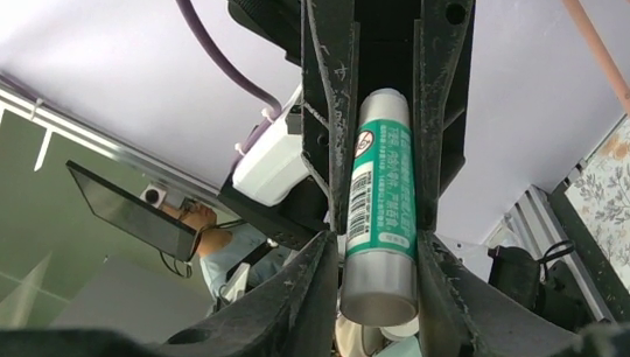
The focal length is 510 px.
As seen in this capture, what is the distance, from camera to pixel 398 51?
0.707ft

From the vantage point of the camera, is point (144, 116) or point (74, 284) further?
point (74, 284)

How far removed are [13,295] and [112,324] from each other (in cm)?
121.8

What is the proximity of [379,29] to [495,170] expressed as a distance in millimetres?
709

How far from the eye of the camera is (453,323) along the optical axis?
76 mm

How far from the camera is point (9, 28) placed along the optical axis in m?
0.856

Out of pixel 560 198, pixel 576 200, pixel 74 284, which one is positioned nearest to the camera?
pixel 576 200

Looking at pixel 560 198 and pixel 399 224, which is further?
pixel 560 198

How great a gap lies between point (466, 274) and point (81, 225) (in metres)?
3.279

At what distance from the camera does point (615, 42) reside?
0.726m

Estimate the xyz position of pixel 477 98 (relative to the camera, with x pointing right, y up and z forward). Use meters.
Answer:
(0.268, 0.132, 0.804)

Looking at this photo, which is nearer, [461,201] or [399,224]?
[399,224]

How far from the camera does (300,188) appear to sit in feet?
1.853

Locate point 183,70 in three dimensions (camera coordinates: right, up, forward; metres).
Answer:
(-0.208, 0.174, 0.841)

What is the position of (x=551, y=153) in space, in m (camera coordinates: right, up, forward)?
(0.407, 0.043, 0.826)

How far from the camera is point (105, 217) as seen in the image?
3.138ft

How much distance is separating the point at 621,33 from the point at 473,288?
804mm

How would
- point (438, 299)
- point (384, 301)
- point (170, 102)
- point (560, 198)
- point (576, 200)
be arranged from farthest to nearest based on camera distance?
point (170, 102) > point (560, 198) > point (576, 200) > point (384, 301) > point (438, 299)

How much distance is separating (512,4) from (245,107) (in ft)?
1.487

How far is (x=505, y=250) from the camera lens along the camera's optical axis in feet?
1.865

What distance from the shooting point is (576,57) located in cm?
74.5

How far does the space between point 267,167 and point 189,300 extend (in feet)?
8.291

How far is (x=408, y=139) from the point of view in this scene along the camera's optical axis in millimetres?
161
